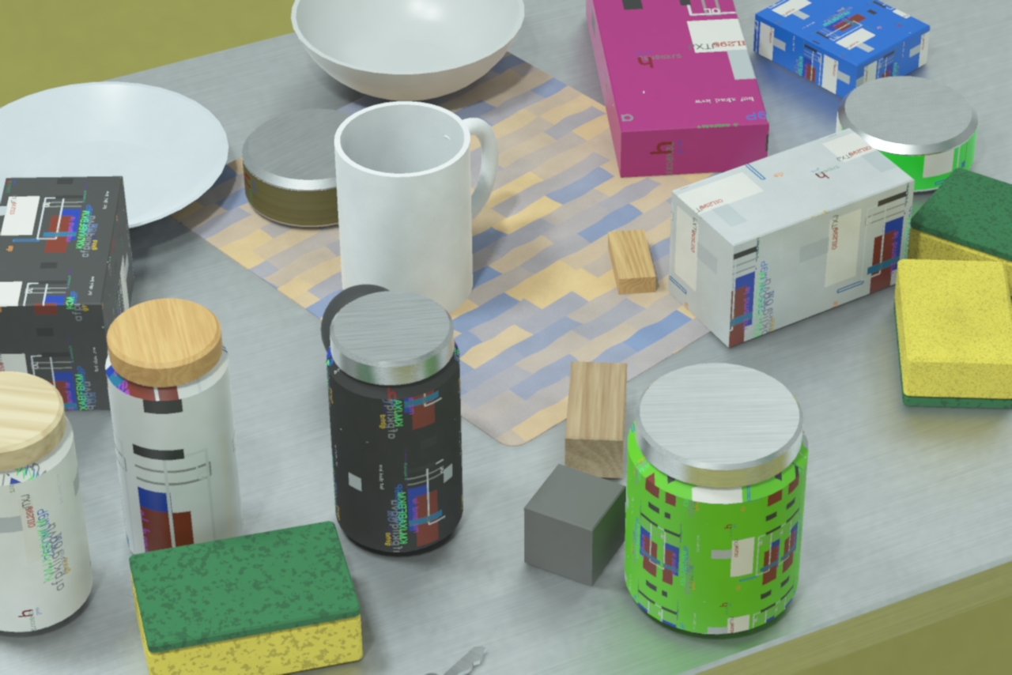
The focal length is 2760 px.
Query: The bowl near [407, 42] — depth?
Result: 1.81 m
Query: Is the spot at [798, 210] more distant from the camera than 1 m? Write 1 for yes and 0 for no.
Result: 1
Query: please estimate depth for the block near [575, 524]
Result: 1.38 m
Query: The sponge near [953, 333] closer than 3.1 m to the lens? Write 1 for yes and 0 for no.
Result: 1
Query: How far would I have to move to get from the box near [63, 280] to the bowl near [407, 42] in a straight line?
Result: 0.40 m
